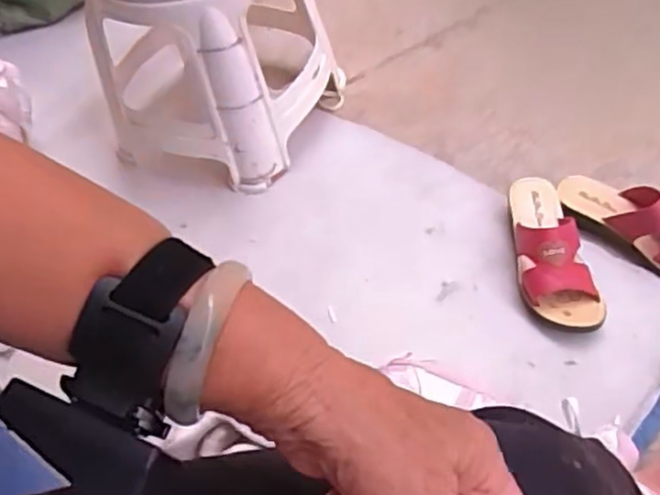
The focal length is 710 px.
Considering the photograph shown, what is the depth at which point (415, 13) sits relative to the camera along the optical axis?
1236mm

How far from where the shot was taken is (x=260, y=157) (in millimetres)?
1016

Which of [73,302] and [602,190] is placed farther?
[602,190]

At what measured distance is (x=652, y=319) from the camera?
817 mm

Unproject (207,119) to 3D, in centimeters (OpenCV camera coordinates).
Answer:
(-16.4, -17.3, 97.5)

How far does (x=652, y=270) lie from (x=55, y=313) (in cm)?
76.8

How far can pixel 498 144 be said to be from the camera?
103.6 centimetres

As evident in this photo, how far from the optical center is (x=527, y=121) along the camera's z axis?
40.64 inches

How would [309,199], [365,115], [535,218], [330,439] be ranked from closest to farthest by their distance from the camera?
[330,439] < [535,218] < [309,199] < [365,115]

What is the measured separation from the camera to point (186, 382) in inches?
10.42

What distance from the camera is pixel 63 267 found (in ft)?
0.877

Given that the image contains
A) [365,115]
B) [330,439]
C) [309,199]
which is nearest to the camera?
[330,439]

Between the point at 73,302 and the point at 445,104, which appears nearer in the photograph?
the point at 73,302

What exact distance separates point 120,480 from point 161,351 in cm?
5.2

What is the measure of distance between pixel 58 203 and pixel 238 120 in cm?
71.3

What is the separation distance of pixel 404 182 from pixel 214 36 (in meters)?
0.322

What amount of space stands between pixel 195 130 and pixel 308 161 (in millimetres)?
170

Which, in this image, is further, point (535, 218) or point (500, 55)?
point (500, 55)

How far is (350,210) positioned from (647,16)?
0.649 m

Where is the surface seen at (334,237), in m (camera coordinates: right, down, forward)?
(0.006, -0.013, 0.980)

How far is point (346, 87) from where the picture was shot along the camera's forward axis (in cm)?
115.9

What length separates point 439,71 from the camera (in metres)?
1.147

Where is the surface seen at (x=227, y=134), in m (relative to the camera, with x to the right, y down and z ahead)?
(-0.139, -0.154, 0.983)
